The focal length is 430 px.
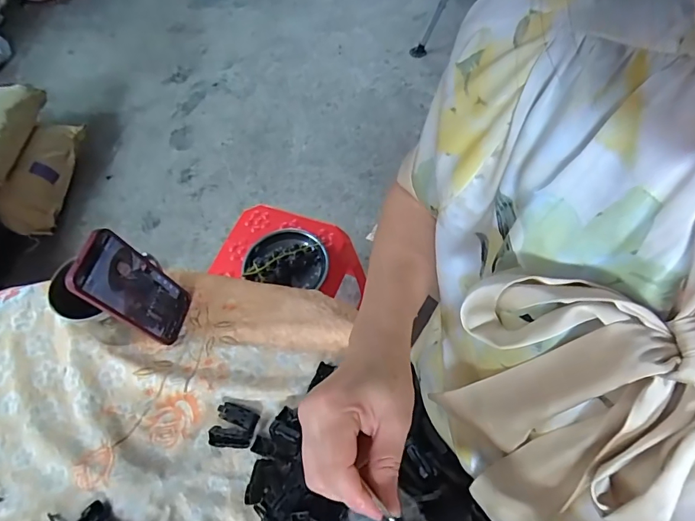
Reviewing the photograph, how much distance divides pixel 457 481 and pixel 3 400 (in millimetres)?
558

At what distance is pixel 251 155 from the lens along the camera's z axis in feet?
6.230

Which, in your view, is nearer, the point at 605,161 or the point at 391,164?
the point at 605,161

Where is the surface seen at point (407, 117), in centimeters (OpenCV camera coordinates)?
(26.5, -62.4, 195.8)

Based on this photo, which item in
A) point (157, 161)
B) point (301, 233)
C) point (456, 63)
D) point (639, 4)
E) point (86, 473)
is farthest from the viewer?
point (157, 161)

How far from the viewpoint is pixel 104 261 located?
47.3 cm

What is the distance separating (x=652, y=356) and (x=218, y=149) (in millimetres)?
1960

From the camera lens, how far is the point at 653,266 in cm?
19.3

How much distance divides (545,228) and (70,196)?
82.68 inches

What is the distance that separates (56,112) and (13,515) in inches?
96.58

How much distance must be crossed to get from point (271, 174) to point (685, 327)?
174.5cm

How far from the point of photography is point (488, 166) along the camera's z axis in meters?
0.258

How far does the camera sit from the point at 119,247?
49.0 centimetres

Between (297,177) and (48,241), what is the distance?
39.87 inches

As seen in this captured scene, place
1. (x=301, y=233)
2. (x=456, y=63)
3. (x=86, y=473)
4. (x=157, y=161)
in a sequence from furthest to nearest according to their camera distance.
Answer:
(x=157, y=161)
(x=301, y=233)
(x=86, y=473)
(x=456, y=63)

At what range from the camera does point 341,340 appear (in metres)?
0.551

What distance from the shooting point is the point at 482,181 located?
10.43 inches

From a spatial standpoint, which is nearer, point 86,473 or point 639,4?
point 639,4

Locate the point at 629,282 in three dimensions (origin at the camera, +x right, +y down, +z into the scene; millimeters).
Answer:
(135, 11, 204)

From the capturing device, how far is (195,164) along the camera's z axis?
6.249ft

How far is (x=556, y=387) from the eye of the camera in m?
0.225

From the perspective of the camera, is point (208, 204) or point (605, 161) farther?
point (208, 204)

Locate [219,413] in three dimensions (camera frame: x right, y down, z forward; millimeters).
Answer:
(-153, 184, 507)
